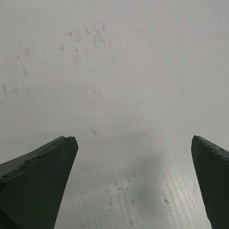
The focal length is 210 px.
Query: am i right that the spot at (147, 152) is further from camera than the spot at (60, 50)
Answer yes or no.
Result: No
Query: Camera distance of the spot at (138, 170) in cm? Roughly is fine. Tell me briefly.
Result: It's about 21 cm away.
Query: Depth check: which is nearer the camera, the spot at (45, 211) or the spot at (227, 83)? Tell me briefly.
Result: The nearer one is the spot at (45, 211).
